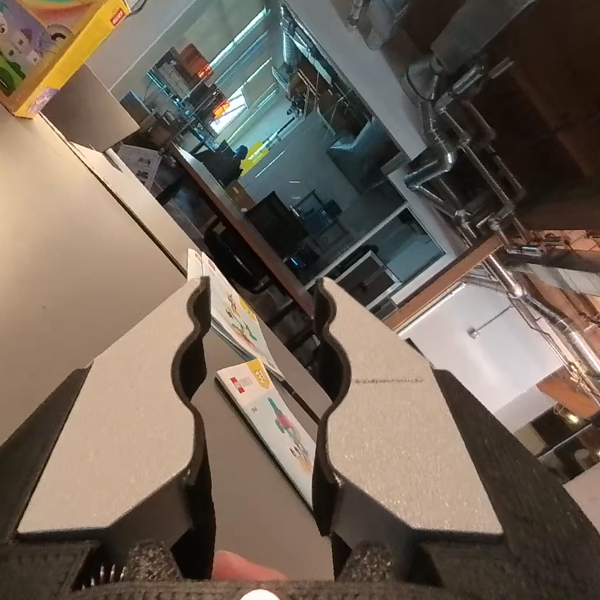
Please determine whether the spot at pixel <479, 441> is closer to the camera than the spot at pixel <593, 108>. Return a boolean.
true
From the camera's point of view, is the spot at pixel <161, 454> more than 0.15 meters away? Return a boolean.
false
Can you tell if the spot at pixel <261, 332> is more than 0.4 meters away from the camera? Return a boolean.
true
Checking: how far is the spot at pixel <261, 332> from the spot at pixel <479, 441>? Report lengths in meters. Just the number.
0.523
Estimate depth: the spot at pixel <130, 532>. Report lengths in meters. Just the number.
0.061
Report the depth value at the spot at pixel <478, 19>. Report lengths in meters. Just the number.
3.282
